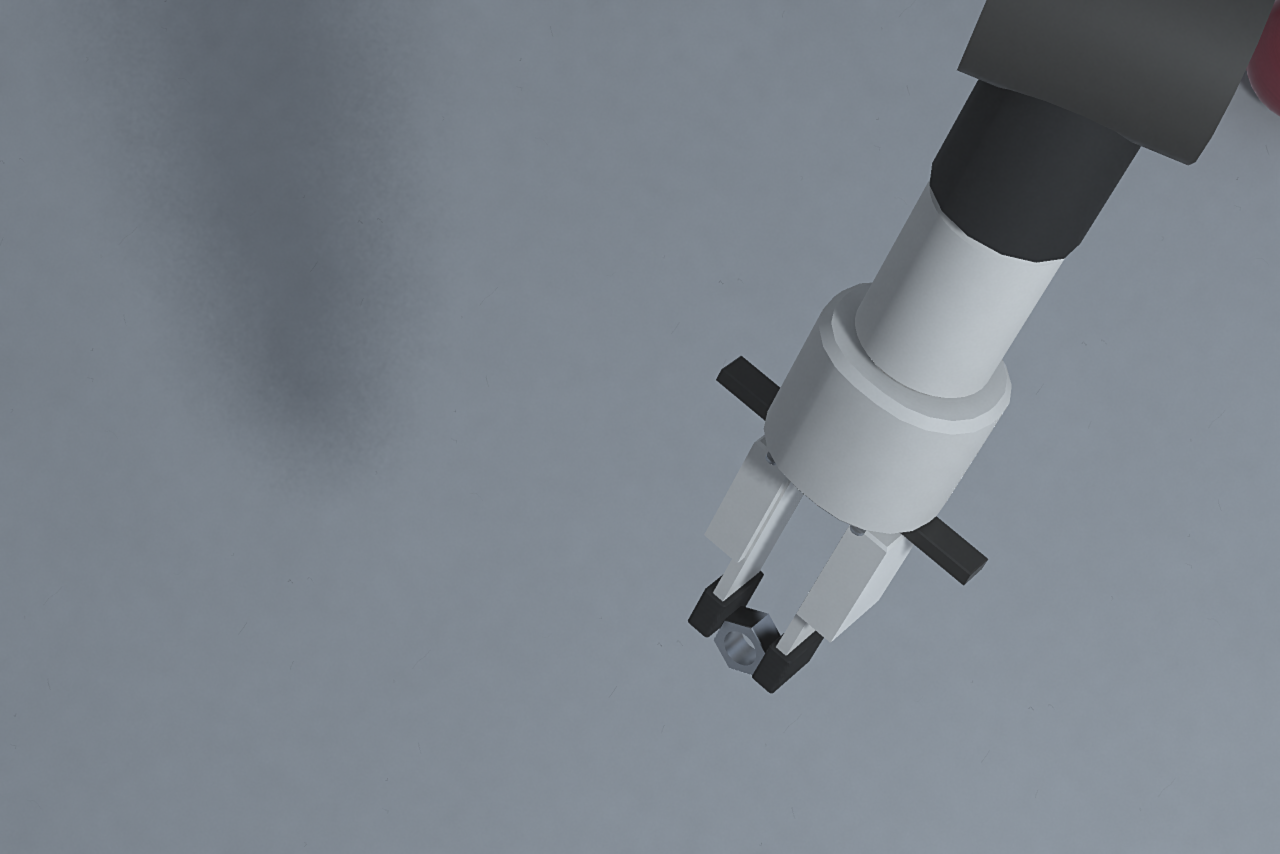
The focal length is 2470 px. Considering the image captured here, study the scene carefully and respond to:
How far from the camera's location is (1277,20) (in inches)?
45.77

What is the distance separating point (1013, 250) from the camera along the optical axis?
26.63 inches

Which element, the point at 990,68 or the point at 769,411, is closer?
the point at 990,68

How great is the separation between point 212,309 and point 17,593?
16.3cm

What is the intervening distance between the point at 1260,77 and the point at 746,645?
1.591 feet

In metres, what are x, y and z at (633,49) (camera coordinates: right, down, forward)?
(-0.003, -0.185, 1.215)

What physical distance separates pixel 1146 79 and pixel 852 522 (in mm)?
179

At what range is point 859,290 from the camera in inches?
29.31

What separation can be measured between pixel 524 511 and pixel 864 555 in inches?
17.09

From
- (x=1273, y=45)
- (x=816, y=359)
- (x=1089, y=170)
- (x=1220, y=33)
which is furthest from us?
(x=1273, y=45)

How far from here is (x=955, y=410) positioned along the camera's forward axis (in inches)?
28.40

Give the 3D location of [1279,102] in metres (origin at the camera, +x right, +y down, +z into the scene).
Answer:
(0.303, -0.154, 1.171)

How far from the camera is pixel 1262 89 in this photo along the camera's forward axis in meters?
1.175

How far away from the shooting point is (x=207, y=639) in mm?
1168

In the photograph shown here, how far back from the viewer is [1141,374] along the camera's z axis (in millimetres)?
1190

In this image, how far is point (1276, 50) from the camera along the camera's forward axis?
3.804ft

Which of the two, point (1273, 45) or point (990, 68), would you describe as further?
point (1273, 45)
